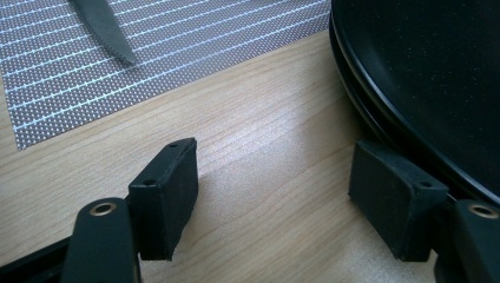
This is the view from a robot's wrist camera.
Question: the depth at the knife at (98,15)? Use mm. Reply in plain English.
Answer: The camera sees the knife at (98,15) at a depth of 152 mm.

